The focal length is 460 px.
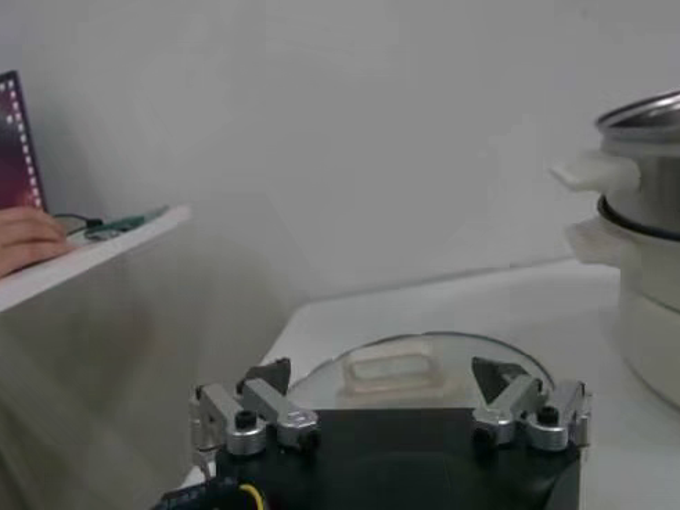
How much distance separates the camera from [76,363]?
92.7 centimetres

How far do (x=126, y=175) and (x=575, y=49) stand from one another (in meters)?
0.705

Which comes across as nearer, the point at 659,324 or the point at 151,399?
the point at 659,324

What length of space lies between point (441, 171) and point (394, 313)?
0.718 ft

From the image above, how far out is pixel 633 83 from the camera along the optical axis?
1.876ft

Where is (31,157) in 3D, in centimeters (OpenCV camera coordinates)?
(-46.4, -14.7, 69.9)

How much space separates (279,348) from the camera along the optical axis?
0.631 m

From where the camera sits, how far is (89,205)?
81.1 centimetres

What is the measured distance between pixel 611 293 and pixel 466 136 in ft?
0.923

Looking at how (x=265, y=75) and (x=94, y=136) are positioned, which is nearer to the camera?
(x=265, y=75)

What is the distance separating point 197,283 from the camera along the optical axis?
81.0 cm

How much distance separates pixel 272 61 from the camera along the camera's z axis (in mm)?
667

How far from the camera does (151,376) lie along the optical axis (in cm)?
89.7

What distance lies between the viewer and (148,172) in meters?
0.765

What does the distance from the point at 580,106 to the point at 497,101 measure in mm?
109

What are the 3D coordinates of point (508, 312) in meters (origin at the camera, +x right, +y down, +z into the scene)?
(0.211, 0.072, 0.558)

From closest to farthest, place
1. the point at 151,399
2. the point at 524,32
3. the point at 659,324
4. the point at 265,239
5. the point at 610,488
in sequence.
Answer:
the point at 610,488
the point at 659,324
the point at 524,32
the point at 265,239
the point at 151,399
